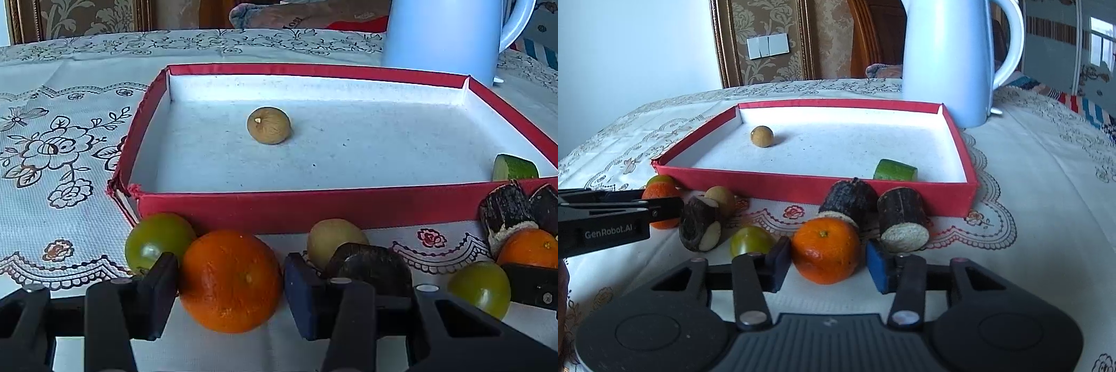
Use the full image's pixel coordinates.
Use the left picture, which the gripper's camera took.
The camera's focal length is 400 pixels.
Operator: Which object lies further away from the lens, the red tray at (x=342, y=203) or the small brown round fruit at (x=269, y=126)?
a) the red tray
b) the small brown round fruit
Robot: b
Operator: how wide would u say the small brown round fruit at (x=269, y=126) is
a) 0.033 m
b) 0.047 m
Robot: a
